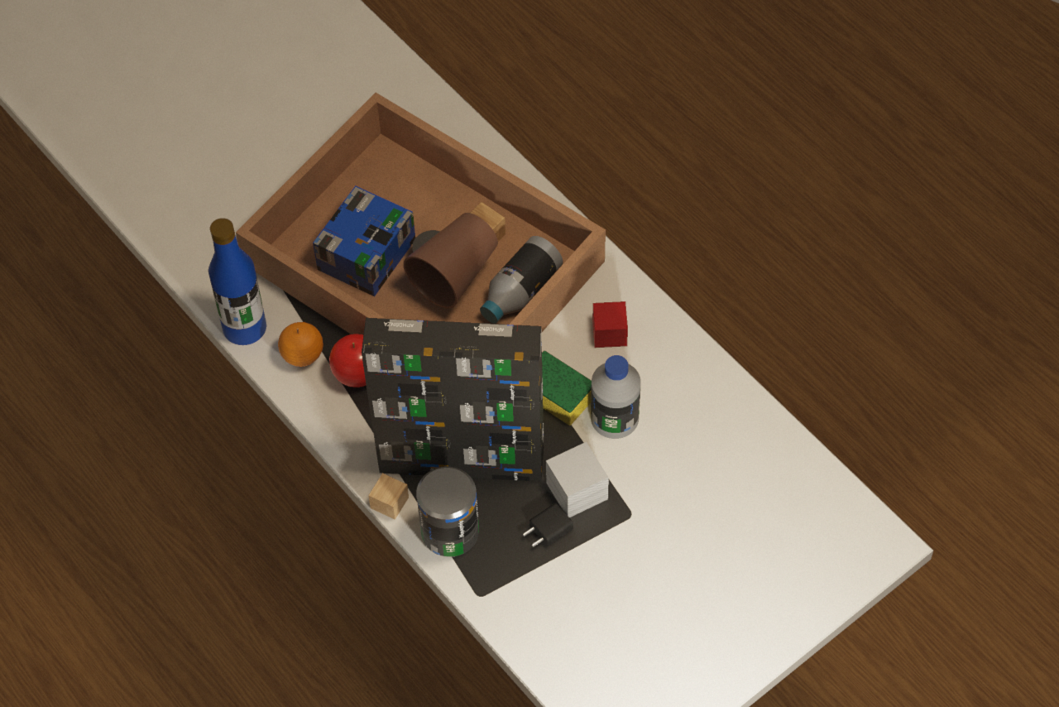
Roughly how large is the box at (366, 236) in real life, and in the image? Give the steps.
True size ≈ 12.7 cm
Edge pixels: (337, 278), (391, 202)
Size in the image = sqrt((391 - 337)^2 + (278 - 202)^2) = 93 px
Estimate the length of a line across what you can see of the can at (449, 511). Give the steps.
True size ≈ 7.1 cm
Edge pixels: (418, 514), (476, 509)
Size in the image = sqrt((476 - 418)^2 + (514 - 509)^2) = 58 px
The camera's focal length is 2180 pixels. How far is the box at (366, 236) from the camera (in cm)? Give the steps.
Depth = focal length * true size / size in the image = 2180 * 12.7 / 93 = 297.7 cm
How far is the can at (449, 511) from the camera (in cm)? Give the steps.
Depth = focal length * true size / size in the image = 2180 * 7.1 / 58 = 266.9 cm
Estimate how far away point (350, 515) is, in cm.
374.0
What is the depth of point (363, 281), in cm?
295.7
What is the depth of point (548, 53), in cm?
427.9
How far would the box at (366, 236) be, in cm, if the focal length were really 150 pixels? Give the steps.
Depth = focal length * true size / size in the image = 150 * 12.7 / 93 = 20.5 cm
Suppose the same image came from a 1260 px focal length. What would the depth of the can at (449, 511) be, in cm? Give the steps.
Depth = focal length * true size / size in the image = 1260 * 7.1 / 58 = 154.2 cm
